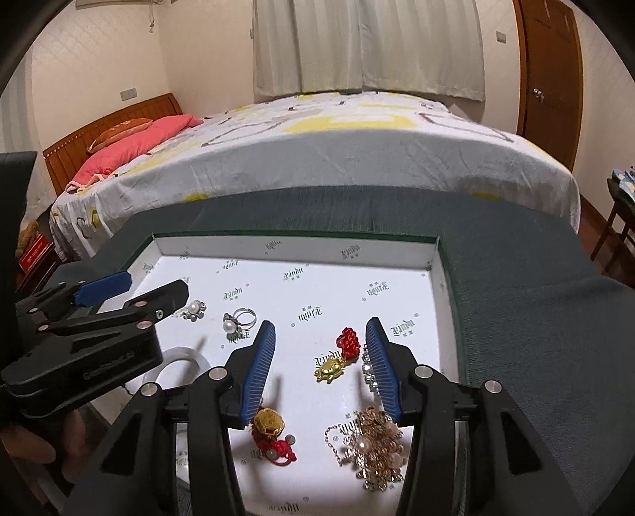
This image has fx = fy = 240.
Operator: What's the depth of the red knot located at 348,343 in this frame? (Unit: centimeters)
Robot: 15 centimeters
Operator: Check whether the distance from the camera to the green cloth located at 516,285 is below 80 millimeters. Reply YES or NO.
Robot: NO
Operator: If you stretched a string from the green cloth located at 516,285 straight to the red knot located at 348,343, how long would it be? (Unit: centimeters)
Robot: 18 centimeters
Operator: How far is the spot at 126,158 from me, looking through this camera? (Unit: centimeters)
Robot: 81 centimeters
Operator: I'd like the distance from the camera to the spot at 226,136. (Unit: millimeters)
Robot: 558 millimeters
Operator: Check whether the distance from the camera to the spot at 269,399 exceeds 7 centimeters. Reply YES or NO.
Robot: YES
